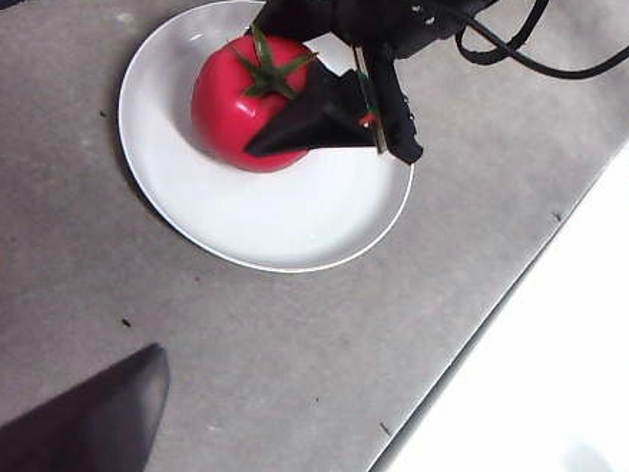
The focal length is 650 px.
Which way and how far, horizontally and vertically, to line the fingers up with the tomato at pixel <247, 82>?
A: 9 centimeters left; 1 centimeter up
B: 9 centimeters right; 1 centimeter up
Answer:
A: 9 centimeters left; 1 centimeter up
How far is the plate at pixel <301, 218> laterally from where the fingertips are?
A: 7 centimeters right
B: 7 centimeters left
Answer:
B: 7 centimeters left
Along the line the hand is pointing, how far ahead of the fingertips does the plate at pixel <301, 218> lie?
A: 73 centimeters
B: 28 centimeters
C: 45 centimeters
D: 17 centimeters
Answer:
B: 28 centimeters
Given the gripper's current pointing direction, how far ahead of the fingertips is the tomato at pixel <247, 82>?
A: 15 centimeters
B: 45 centimeters
C: 26 centimeters
D: 8 centimeters
Answer:
C: 26 centimeters
